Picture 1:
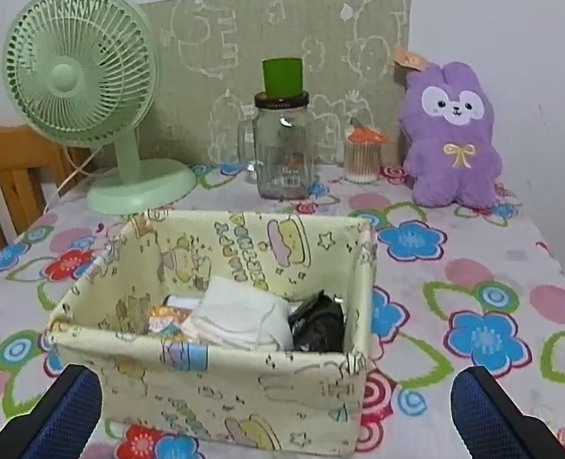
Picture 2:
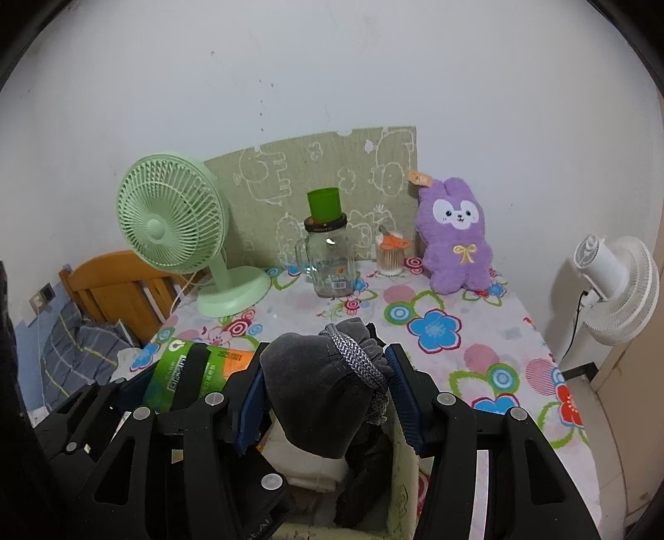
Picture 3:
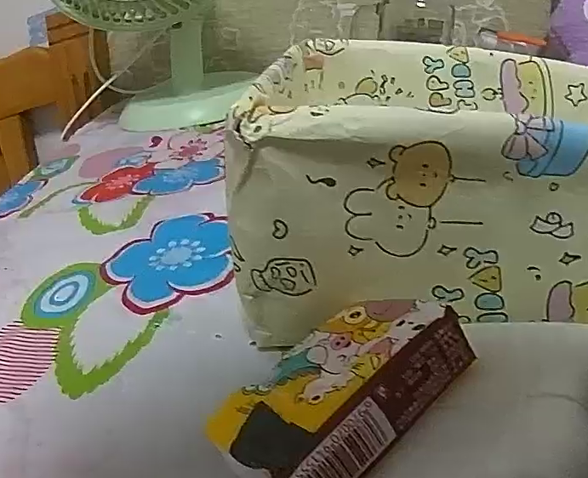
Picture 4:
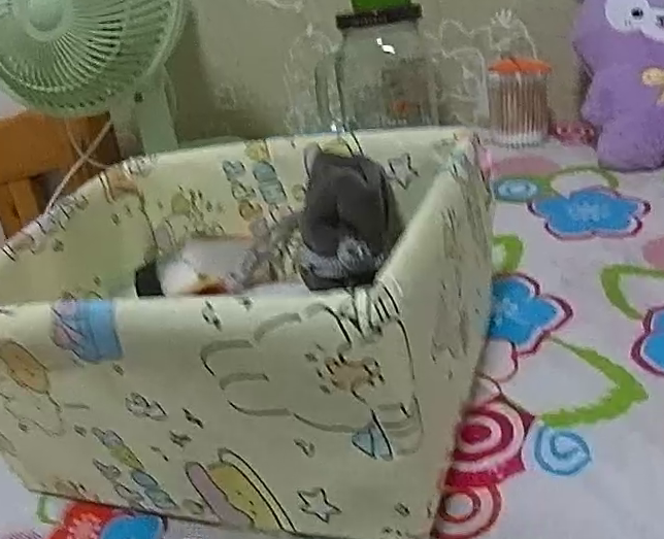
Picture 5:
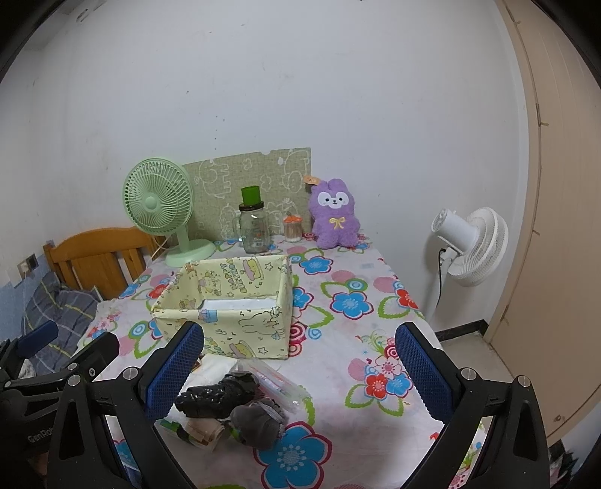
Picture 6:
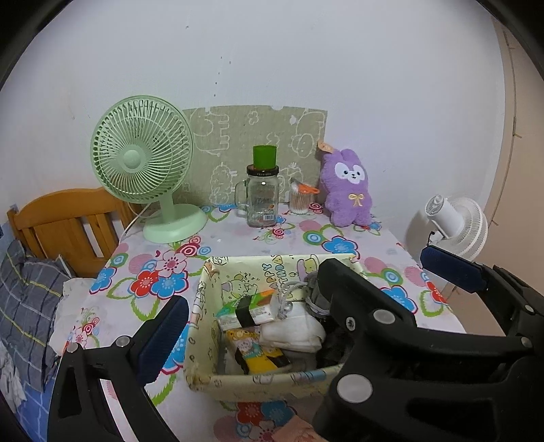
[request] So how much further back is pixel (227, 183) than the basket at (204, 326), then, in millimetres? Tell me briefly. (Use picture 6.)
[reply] Close to 385mm.
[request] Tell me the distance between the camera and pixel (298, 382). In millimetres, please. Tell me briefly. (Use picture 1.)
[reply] Estimated at 221mm.
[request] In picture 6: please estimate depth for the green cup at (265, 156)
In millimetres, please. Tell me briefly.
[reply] About 420mm from the camera.
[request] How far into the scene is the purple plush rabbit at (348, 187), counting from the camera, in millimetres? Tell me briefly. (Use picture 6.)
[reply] 496mm.
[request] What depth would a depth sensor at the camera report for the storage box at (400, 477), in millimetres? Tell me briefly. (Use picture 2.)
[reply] Estimated at 129mm.
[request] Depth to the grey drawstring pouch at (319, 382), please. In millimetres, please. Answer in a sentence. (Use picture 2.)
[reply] That's 94mm.
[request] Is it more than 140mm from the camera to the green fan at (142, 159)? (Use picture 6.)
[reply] yes
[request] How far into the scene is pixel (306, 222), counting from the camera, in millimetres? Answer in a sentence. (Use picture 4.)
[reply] That's 254mm.
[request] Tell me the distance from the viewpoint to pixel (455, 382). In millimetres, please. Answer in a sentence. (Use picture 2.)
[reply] It's 272mm away.
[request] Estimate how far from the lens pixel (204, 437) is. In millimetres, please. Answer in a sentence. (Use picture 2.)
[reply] Pixel (204, 437) sits about 56mm away.
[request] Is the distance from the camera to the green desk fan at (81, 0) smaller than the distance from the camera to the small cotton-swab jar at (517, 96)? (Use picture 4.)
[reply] yes
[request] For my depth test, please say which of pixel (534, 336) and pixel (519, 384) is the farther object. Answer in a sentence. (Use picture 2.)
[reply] Pixel (534, 336) is the farther one.
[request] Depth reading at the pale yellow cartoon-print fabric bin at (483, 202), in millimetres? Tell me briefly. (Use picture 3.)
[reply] 163mm from the camera.
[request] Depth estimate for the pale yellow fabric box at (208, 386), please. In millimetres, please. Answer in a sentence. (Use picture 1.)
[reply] The pale yellow fabric box at (208, 386) sits about 238mm away.
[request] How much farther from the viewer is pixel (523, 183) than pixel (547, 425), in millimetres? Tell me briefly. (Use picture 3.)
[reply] About 44mm.
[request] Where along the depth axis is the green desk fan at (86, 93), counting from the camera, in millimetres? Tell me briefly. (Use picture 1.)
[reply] Approximately 470mm.
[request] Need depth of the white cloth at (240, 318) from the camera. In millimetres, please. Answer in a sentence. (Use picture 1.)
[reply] It's about 305mm away.
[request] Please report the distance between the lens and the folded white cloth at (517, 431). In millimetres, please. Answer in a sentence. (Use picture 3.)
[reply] I'd say 115mm.
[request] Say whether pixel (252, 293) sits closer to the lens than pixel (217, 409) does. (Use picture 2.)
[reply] no
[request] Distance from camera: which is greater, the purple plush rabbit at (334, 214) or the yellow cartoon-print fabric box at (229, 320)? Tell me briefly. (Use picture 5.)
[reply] Probably the purple plush rabbit.
